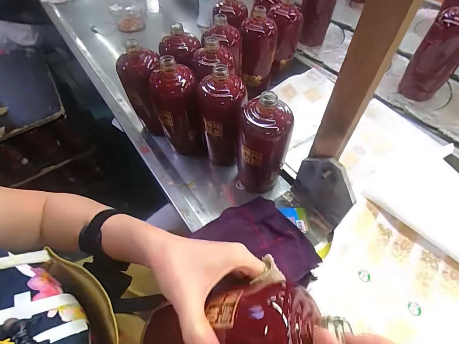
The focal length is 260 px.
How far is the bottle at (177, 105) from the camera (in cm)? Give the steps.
Endpoints: (168, 55), (183, 155)
Actual span ≈ 18.8 cm
Apparent span = √((183 − 168)² + (155 − 55)²) = 101 px
Depth = focal length × actual span ÷ apparent span = 260 × 18.8 ÷ 101 = 48.4 cm
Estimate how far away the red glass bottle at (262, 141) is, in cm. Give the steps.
Endpoints: (271, 91), (256, 193)
Actual span ≈ 16.6 cm
Apparent span = √((271 − 256)² + (193 − 91)²) = 103 px
Depth = focal length × actual span ÷ apparent span = 260 × 16.6 ÷ 103 = 41.9 cm
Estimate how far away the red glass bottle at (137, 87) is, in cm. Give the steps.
Endpoints: (129, 39), (162, 135)
Actual span ≈ 20.1 cm
Apparent span = √((162 − 129)² + (135 − 39)²) = 102 px
Depth = focal length × actual span ÷ apparent span = 260 × 20.1 ÷ 102 = 51.2 cm
